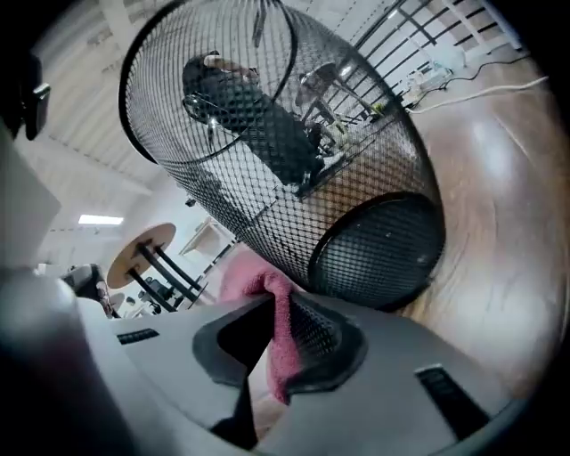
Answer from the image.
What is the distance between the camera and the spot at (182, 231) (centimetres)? 321.2 cm
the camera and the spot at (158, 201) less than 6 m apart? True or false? True
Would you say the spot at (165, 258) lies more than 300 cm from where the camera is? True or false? False
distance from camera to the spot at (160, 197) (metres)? 2.972 m
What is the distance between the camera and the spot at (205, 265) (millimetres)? 3337 mm
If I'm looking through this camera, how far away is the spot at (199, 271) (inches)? 130.0 in
